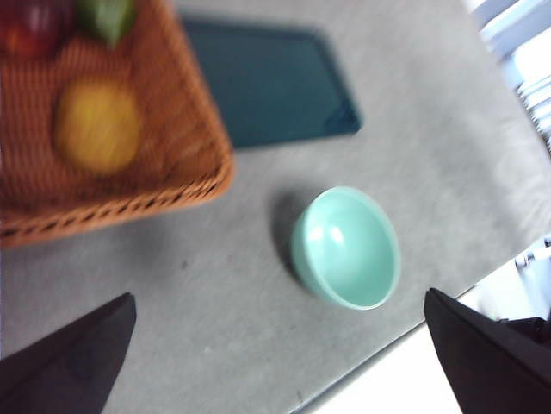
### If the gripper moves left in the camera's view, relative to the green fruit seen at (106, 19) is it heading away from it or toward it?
Toward it

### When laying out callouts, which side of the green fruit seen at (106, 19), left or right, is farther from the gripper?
Left

